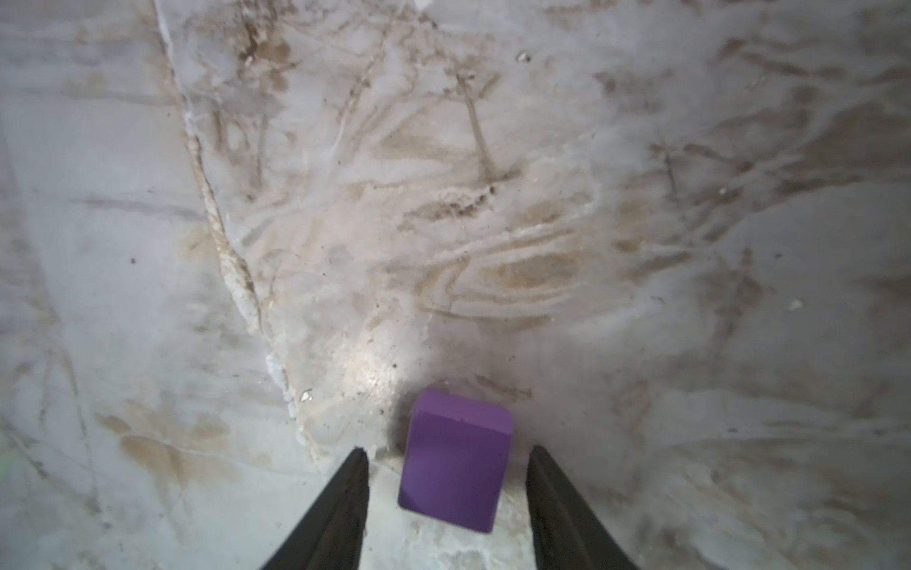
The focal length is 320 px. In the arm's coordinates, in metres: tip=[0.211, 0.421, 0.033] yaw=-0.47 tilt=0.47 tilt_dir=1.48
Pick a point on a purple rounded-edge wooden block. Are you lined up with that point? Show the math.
Purple rounded-edge wooden block: pixel (460, 432)
Where the gripper would land: (445, 465)
Error right in the picture ≈ 0.005 m
Error up in the picture ≈ 0.010 m
Picture right, in the arm's axes = (cos(yaw), sin(yaw)) = (cos(-0.47), sin(-0.47)) = (0.892, -0.453)
Picture up, in the arm's axes = (-sin(yaw), cos(yaw)) = (0.453, 0.892)
Move = error right × picture right + error up × picture up = 0.005 × (0.892, -0.453) + 0.010 × (0.453, 0.892) = (0.009, 0.007) m
Target = tip + move = (0.211, 0.421) + (0.009, 0.007) = (0.220, 0.428) m
Length of the move = √(0.009² + 0.007²) = 0.011 m
Lined up (within 0.02 m)? 0.011 < 0.02, so yes
